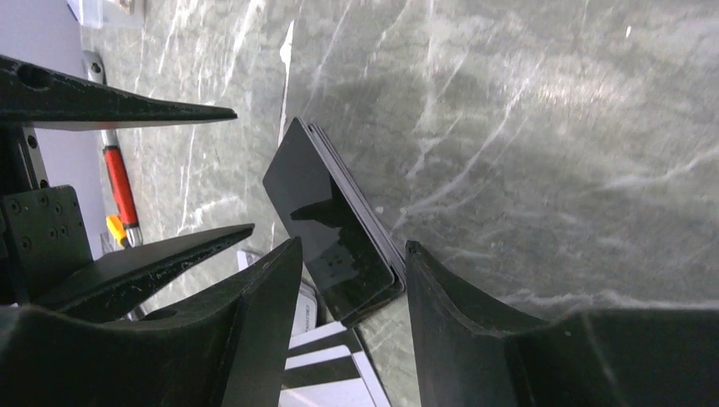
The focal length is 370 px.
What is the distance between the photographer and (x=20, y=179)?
0.156 metres

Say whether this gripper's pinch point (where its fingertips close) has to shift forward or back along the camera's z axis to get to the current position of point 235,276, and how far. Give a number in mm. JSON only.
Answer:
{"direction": "back", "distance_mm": 47}

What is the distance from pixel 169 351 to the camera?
0.051m

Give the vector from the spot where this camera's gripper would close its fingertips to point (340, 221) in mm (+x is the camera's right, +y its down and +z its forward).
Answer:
(-6, -10, 20)

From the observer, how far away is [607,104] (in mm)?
97

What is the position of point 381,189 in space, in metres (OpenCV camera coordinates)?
(0.007, -0.005, 0.160)

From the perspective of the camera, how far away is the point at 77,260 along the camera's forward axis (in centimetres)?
16.9

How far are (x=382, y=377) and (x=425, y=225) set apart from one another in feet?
0.288

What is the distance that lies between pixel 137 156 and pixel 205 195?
184mm

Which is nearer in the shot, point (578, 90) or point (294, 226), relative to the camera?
point (578, 90)

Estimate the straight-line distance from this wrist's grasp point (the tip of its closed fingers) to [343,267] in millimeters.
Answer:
27

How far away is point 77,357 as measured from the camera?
39 millimetres

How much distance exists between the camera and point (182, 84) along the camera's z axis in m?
0.289

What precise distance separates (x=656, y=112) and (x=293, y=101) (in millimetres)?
153

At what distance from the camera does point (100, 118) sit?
13.5 cm

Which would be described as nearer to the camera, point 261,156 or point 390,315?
point 390,315

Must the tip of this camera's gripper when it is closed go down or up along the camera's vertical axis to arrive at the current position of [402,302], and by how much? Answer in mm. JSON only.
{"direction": "down", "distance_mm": 26}

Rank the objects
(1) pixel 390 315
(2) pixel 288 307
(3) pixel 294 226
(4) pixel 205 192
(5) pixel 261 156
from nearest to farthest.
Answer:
(2) pixel 288 307, (1) pixel 390 315, (3) pixel 294 226, (5) pixel 261 156, (4) pixel 205 192

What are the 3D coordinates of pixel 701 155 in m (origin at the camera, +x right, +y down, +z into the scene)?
(0.079, -0.011, 0.085)

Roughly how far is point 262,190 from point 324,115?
3.13 inches

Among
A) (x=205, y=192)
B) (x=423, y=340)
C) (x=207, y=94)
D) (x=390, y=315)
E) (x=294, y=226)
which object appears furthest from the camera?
(x=205, y=192)

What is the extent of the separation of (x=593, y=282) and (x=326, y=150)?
0.118 metres

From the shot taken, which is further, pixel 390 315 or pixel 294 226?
pixel 294 226

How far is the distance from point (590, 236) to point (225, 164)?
23.3 centimetres

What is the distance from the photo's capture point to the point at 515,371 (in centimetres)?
4.7

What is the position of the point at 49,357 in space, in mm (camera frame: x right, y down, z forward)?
(-31, 15, 36)

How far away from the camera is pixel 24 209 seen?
0.142 meters
